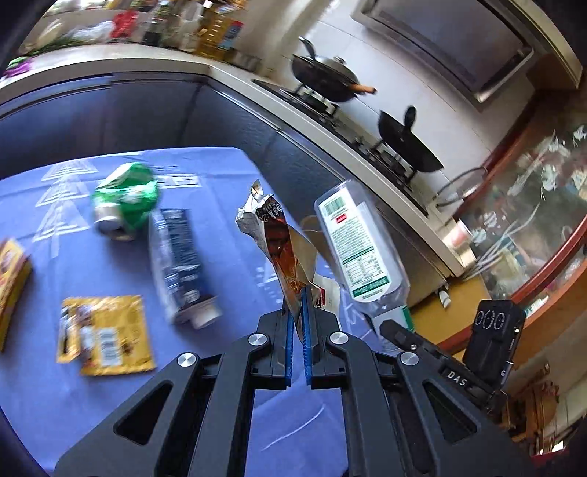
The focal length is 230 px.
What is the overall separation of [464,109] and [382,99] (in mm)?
441

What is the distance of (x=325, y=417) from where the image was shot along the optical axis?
0.23 m

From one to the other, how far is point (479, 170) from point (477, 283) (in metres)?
0.59

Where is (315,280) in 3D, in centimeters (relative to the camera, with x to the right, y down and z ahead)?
(1.5, 2.8, 15.6)

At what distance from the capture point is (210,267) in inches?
10.88

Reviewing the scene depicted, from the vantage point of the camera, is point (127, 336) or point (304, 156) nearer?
point (127, 336)

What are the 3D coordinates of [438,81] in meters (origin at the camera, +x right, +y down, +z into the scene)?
(0.703, -0.776, 0.728)

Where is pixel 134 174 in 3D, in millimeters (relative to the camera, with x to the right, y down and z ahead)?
(-205, -84, 228)

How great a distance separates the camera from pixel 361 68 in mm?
853

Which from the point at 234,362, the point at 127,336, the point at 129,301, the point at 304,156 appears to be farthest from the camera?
the point at 304,156

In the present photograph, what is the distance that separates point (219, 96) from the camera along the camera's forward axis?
65.4cm

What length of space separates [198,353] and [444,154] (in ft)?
4.00

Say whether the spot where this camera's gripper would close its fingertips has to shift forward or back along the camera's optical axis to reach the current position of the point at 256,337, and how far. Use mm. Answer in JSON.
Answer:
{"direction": "back", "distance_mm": 48}

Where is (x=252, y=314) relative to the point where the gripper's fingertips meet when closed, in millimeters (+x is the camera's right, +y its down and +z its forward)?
(-53, 58, 138)

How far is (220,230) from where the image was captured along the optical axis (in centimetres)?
32.2

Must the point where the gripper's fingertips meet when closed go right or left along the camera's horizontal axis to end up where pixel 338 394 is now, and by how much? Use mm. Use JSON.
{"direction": "right", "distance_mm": 61}

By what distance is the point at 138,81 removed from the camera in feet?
1.37

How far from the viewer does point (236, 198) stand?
385 millimetres

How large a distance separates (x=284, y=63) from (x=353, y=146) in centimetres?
79.1

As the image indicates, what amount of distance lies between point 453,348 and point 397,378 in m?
0.59

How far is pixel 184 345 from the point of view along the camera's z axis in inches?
7.85

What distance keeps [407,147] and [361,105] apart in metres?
0.48

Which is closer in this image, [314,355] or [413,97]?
[314,355]

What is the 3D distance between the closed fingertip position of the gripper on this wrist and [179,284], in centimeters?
12.1

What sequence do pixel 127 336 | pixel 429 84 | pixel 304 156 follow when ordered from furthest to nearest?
pixel 429 84 → pixel 304 156 → pixel 127 336

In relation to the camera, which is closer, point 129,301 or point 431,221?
point 129,301

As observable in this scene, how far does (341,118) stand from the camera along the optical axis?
1.01m
